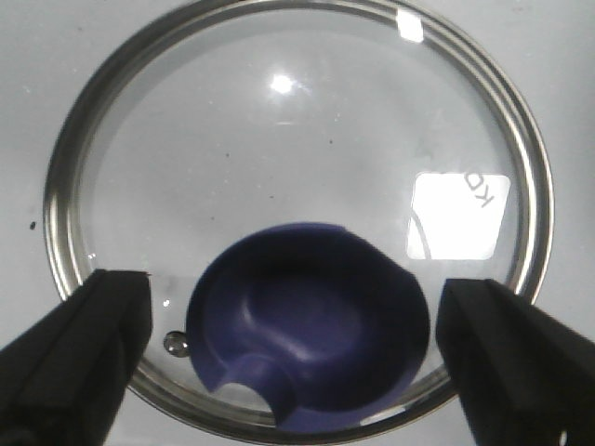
### Is pixel 421,192 at less than 9 cm from the camera? Write 1 for yes and 0 for no.
0

### How far does pixel 574,231 lie from the point of view of this shot (centimeters)?
17.8 cm

### Report the depth value at pixel 64,51. (in centimeters)
15.1 cm

### Checking: how far is pixel 179,189 from my camera right now (centimeters)?
16.6 cm

